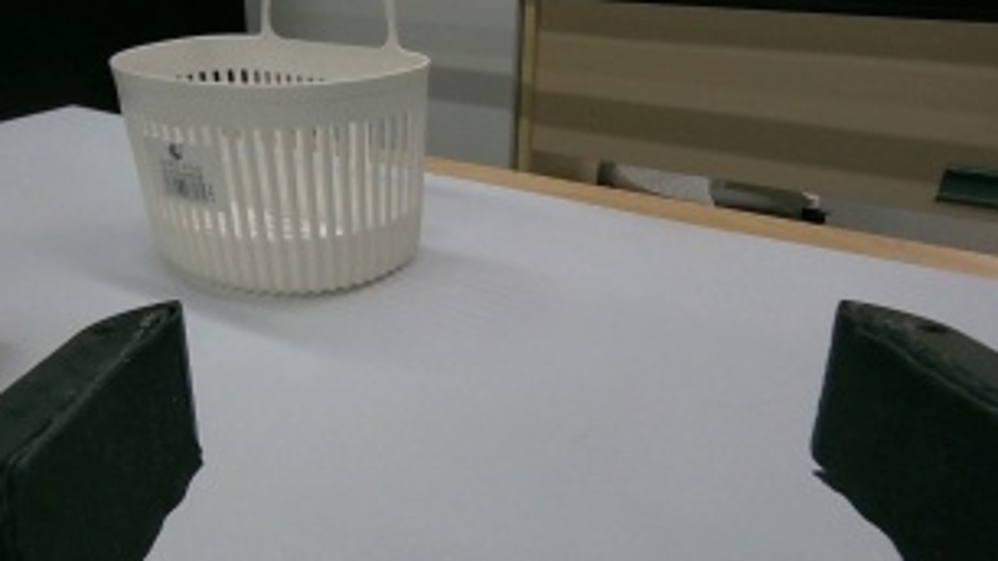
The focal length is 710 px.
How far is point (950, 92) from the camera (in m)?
1.172
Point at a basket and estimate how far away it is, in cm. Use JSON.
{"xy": [272, 119], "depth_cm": 29.3}
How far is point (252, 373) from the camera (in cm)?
28.1
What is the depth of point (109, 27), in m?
1.531
